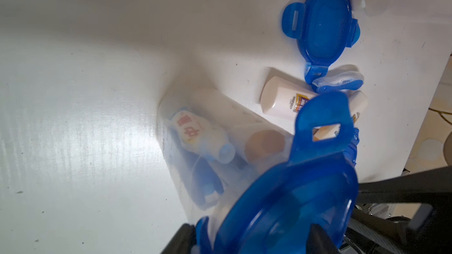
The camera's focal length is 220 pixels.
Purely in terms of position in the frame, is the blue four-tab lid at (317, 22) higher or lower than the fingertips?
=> Higher
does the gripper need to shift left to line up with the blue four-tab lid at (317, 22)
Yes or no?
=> No
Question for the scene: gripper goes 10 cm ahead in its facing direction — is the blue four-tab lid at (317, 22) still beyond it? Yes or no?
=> Yes
